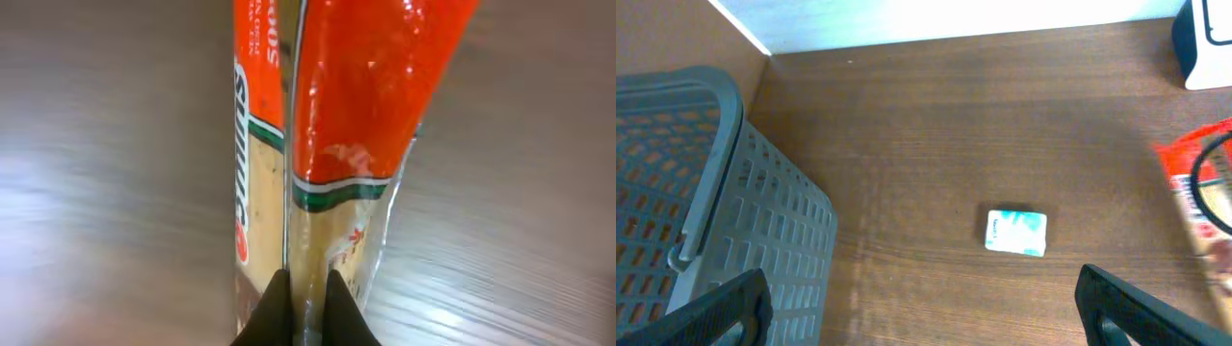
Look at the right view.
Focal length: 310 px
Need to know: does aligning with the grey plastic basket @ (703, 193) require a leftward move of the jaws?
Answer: Yes
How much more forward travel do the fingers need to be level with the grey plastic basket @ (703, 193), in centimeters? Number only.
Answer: 13.0
